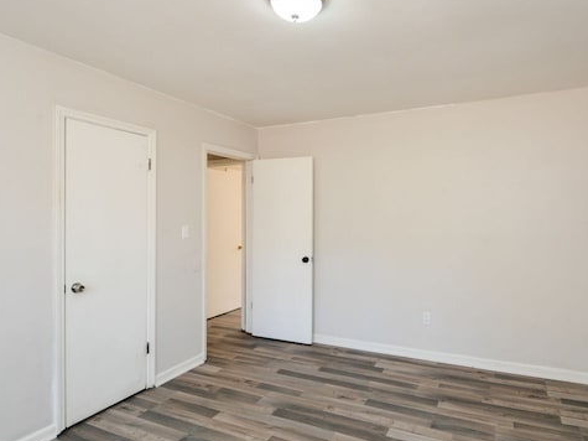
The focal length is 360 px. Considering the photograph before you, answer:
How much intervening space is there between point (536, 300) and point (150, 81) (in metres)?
3.75

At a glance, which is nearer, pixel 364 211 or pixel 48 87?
pixel 48 87

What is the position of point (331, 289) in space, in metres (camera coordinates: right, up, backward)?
(0.44, -0.78, -4.06)

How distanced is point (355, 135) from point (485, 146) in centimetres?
133

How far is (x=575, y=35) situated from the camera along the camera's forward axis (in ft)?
6.39

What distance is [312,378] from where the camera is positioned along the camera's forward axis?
3256 mm

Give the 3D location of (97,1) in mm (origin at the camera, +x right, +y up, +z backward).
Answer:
(-961, 1084, -1894)

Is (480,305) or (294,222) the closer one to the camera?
(480,305)

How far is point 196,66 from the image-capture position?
8.70 feet

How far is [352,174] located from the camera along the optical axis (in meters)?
3.91

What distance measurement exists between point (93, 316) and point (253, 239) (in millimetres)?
1940

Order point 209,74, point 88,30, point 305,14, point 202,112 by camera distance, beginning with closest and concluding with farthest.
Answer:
point 305,14, point 88,30, point 209,74, point 202,112

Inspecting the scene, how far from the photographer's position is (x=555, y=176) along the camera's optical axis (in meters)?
2.90

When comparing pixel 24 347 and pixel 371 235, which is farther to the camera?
pixel 371 235

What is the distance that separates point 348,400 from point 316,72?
8.34 ft

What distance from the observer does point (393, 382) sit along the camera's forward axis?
3106mm

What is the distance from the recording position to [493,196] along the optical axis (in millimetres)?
3168

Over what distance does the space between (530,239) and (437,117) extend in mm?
1435

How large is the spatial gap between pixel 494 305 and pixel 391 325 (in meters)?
1.03

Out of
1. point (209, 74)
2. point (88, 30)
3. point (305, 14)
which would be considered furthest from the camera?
point (209, 74)

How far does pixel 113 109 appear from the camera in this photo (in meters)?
2.89

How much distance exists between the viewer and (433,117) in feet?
11.2

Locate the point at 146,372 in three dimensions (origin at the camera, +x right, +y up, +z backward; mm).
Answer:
(-1206, -1264, -3181)
